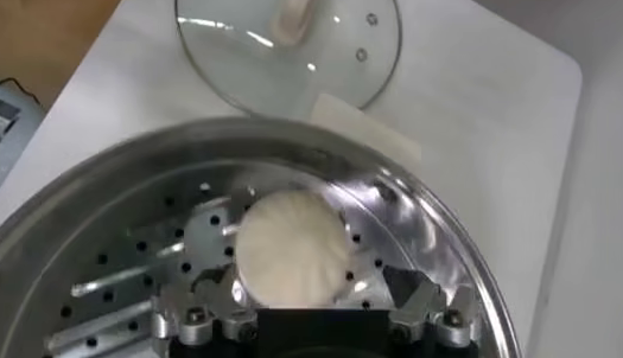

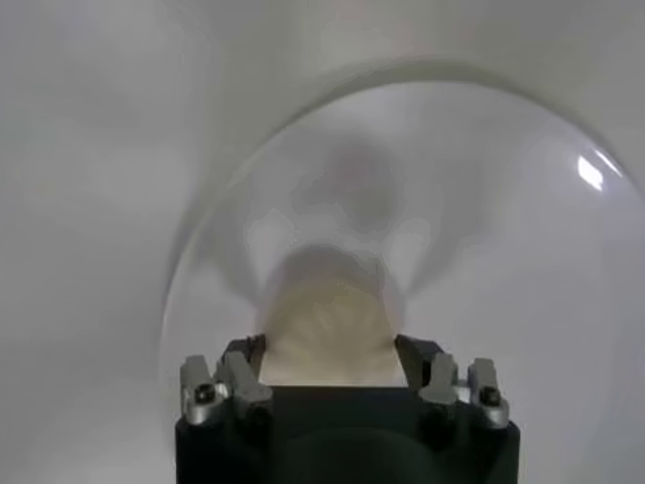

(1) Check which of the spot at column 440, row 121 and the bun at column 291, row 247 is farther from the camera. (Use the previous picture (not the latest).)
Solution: spot at column 440, row 121
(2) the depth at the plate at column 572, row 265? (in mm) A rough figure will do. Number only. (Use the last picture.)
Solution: 283
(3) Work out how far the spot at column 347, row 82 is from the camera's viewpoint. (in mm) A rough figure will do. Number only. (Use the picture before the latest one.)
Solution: 485
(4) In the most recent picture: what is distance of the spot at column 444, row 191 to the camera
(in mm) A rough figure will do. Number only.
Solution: 268
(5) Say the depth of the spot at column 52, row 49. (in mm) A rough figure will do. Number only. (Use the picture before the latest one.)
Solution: 1134
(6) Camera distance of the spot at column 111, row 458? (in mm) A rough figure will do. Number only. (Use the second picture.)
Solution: 245
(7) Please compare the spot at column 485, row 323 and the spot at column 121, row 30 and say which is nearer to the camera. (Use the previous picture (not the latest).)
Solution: spot at column 485, row 323
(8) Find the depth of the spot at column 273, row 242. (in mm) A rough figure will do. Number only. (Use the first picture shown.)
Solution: 238
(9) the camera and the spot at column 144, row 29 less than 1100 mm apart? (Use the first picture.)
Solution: Yes.
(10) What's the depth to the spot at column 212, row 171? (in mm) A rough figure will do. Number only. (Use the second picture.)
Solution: 251
